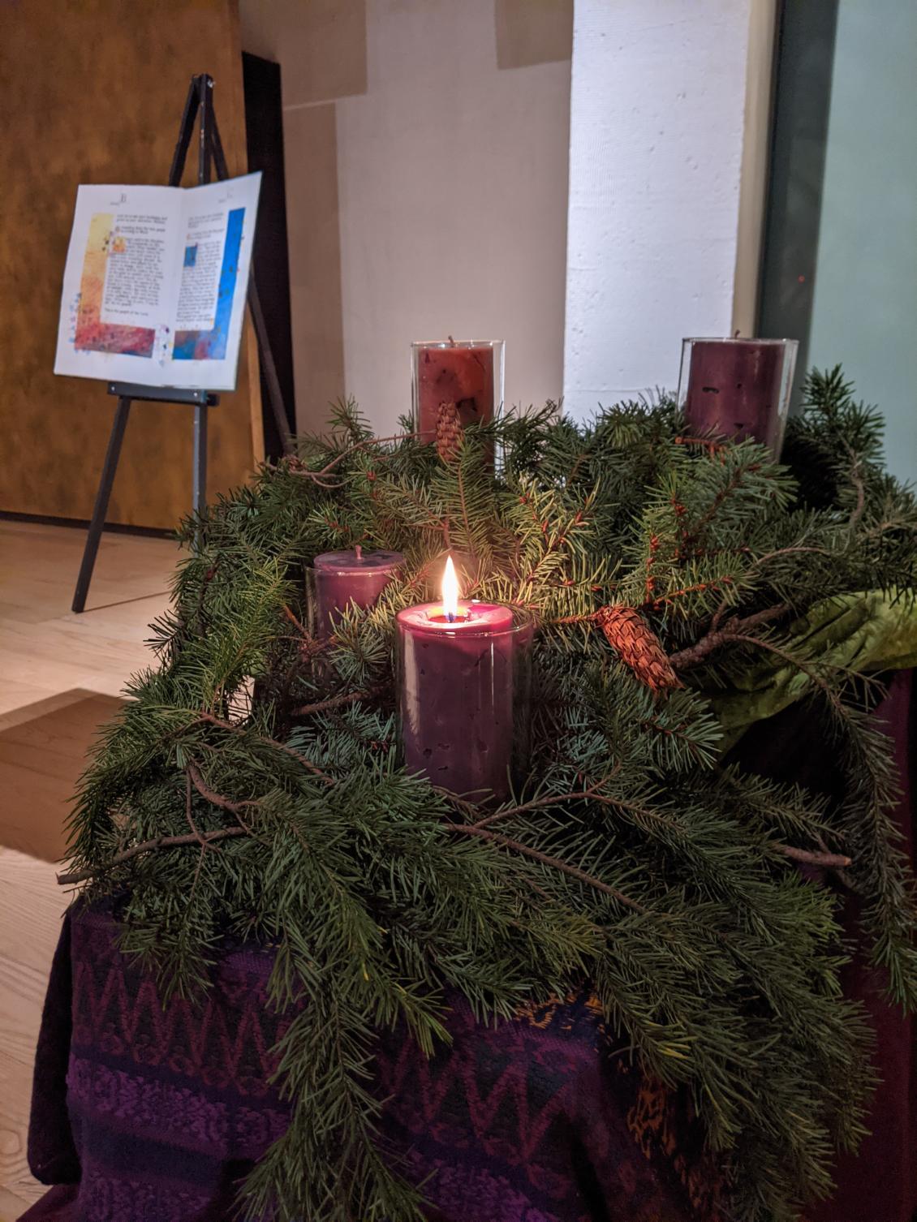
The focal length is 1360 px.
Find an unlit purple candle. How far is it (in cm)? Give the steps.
Position in the image: (738, 388)
Edges: (682, 379), (788, 396)
Size in pixels = sqrt((788 - 682)^2 + (396 - 379)^2) = 107 px
Real size: about 8.2 cm
Distance from the camera = focal length * real size / size in pixels = 1360 * 8.2 / 107 = 104.2 cm
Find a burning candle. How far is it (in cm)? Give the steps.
Position in the image: (463, 690)
Edges: (451, 558), (473, 798)
Size in pixels = sqrt((473 - 451)^2 + (798 - 558)^2) = 241 px
Real size: about 15.3 cm
Distance from the camera = focal length * real size / size in pixels = 1360 * 15.3 / 241 = 86.3 cm
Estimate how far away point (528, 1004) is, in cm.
81.4
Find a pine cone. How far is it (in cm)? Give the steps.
Position in the image: (637, 647)
Edges: (605, 608), (671, 687)
Size in pixels = sqrt((671 - 605)^2 + (687 - 608)^2) = 103 px
Real size: about 6.6 cm
Distance from the camera = focal length * real size / size in pixels = 1360 * 6.6 / 103 = 87.1 cm
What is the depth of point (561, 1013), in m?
0.81
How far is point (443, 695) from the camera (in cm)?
85.7
